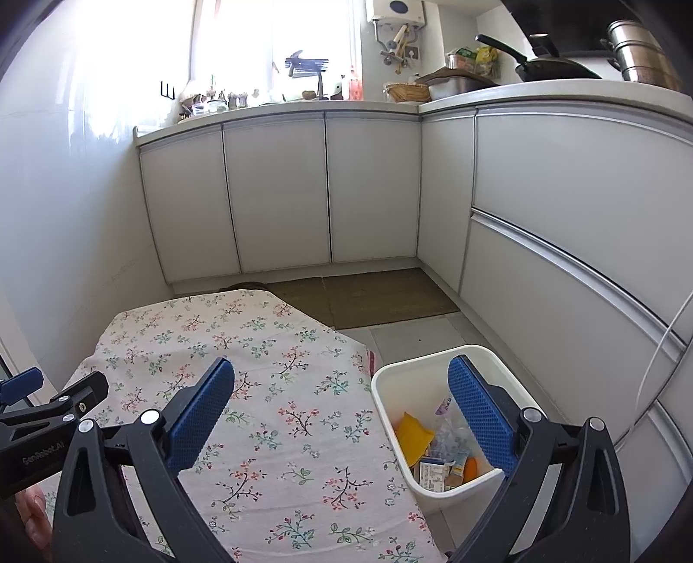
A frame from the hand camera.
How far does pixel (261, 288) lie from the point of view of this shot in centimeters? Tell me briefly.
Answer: From the lens, pixel (261, 288) is about 114.6 cm away.
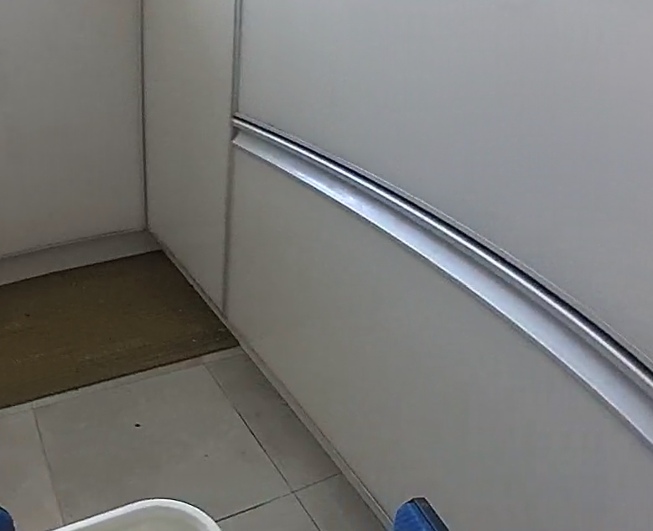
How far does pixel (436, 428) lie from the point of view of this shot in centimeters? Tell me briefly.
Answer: From the lens, pixel (436, 428) is about 44.4 cm away.
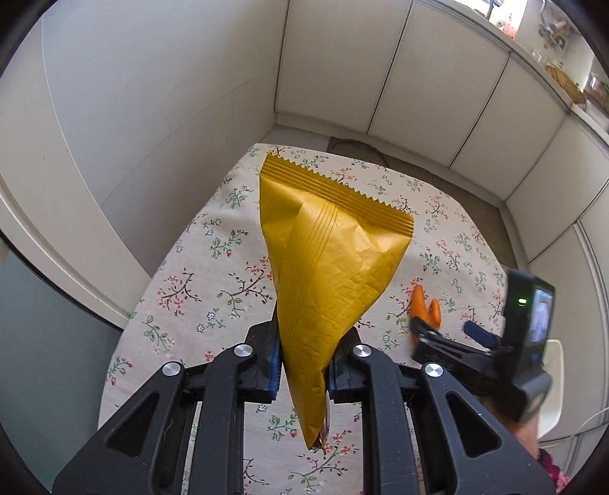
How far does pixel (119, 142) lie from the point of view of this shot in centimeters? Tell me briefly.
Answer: From the lens, pixel (119, 142) is about 23.6 cm away.
